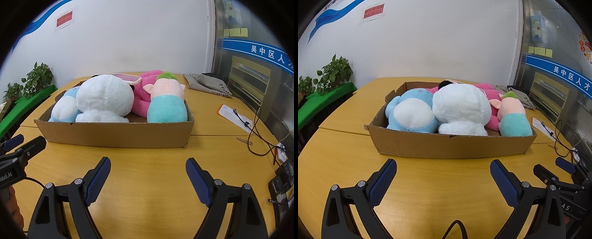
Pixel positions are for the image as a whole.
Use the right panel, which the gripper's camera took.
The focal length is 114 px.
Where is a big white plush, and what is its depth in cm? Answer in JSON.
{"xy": [461, 108], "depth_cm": 23.9}
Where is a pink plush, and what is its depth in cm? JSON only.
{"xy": [494, 121], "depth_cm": 35.5}
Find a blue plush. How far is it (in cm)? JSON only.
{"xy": [412, 115], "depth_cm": 24.9}
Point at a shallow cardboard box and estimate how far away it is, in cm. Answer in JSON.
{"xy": [450, 146], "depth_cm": 23.0}
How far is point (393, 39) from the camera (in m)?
0.70
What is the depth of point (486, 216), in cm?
15.4
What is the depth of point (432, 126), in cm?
26.7
